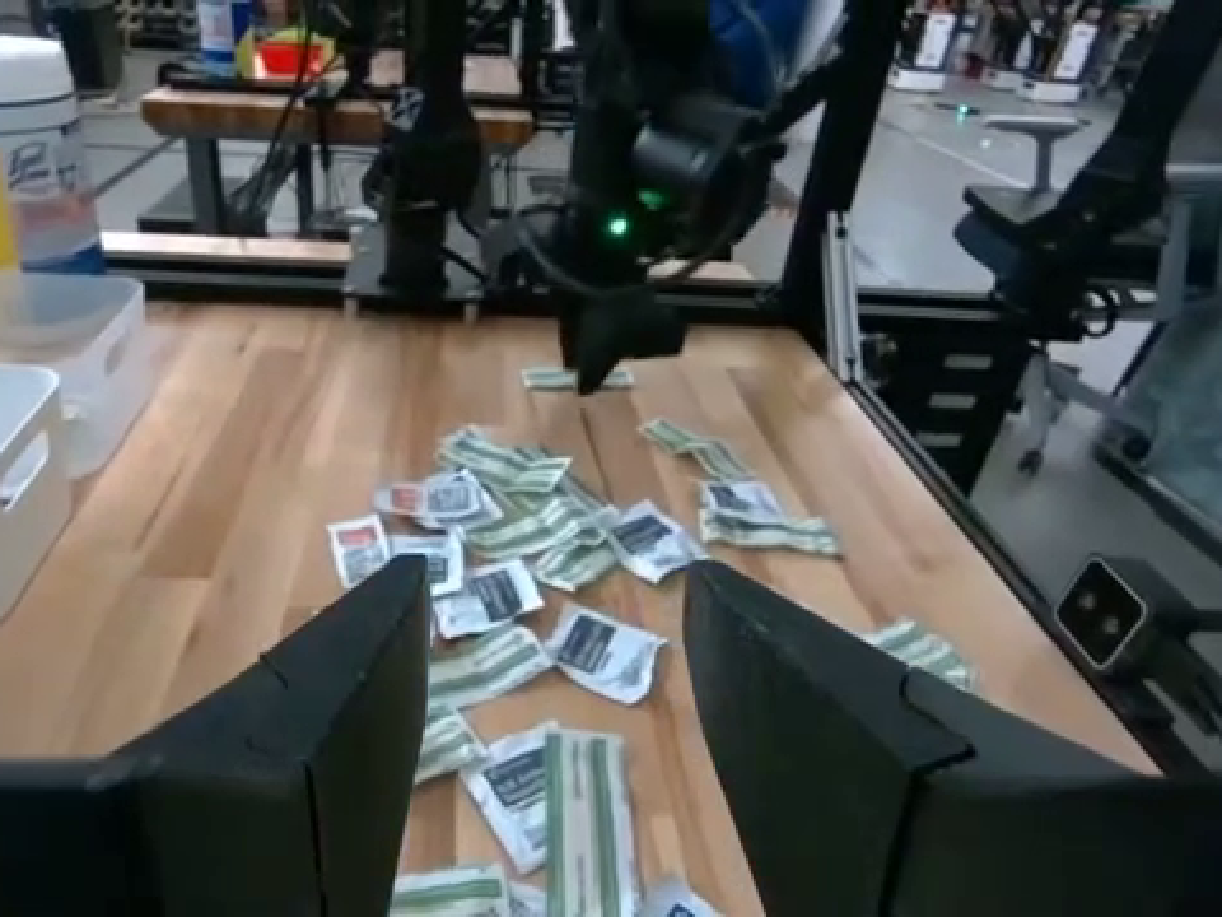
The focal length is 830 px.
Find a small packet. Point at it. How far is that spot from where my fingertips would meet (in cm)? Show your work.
Where the fingertips would meet: pixel (572, 609), depth ≈ 11.0 cm
Small packet: pixel (602, 648), depth ≈ 40.5 cm
Forward = object depth - fingertip depth = 40.5 - 11.0 = 29.5 cm
Right of the fingertips ≈ 4.2 cm
Down from the fingertips ≈ 7.1 cm
Distance = √(forward² + right² + down²) = √(29.5² + 4.2² + 7.1²) = 30.6 cm
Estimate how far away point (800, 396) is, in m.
0.66
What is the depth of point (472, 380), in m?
0.65
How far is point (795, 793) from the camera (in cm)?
7.7
